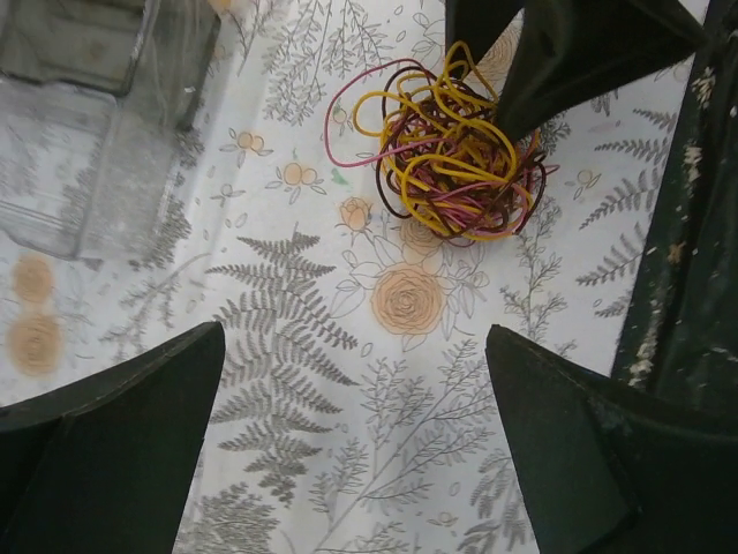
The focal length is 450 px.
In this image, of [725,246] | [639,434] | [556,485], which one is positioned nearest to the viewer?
[639,434]

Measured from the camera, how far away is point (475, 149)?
200 millimetres

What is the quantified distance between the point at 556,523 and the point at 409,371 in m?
0.155

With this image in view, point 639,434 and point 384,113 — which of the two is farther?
point 384,113

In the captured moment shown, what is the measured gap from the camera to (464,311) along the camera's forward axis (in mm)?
249

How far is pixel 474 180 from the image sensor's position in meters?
0.199

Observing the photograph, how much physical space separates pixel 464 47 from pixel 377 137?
0.072 m

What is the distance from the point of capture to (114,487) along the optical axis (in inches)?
3.30

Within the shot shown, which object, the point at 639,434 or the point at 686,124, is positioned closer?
the point at 639,434

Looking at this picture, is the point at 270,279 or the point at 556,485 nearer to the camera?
the point at 556,485

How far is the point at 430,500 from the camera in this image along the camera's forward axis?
24.9 cm

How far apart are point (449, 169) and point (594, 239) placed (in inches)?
3.88

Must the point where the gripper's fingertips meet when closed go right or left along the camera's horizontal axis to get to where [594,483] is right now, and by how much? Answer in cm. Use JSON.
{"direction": "right", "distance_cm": 4.5}

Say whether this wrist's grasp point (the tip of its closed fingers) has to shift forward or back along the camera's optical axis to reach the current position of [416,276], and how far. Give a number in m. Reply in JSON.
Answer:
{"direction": "forward", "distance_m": 0.104}

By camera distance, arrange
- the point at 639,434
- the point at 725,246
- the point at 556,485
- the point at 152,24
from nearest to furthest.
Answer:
the point at 639,434 → the point at 556,485 → the point at 152,24 → the point at 725,246

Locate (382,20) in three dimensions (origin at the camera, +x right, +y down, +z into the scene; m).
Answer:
(0.013, -0.151, 0.260)

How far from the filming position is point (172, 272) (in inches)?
10.78

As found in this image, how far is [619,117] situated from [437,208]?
4.83 inches

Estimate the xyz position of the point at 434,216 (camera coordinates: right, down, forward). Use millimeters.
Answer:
(35, -30, 212)

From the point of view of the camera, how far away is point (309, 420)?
259 mm

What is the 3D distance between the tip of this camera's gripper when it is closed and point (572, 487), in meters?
0.077

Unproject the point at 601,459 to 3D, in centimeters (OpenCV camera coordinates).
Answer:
(4.3, 3.2, 8.0)

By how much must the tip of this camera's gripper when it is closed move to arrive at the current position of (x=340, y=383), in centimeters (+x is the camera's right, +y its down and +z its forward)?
(-1.0, 4.0, 10.8)

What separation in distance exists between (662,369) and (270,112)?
26.3 cm

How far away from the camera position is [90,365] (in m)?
0.280

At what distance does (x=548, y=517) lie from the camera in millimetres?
102

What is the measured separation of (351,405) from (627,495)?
0.635 ft
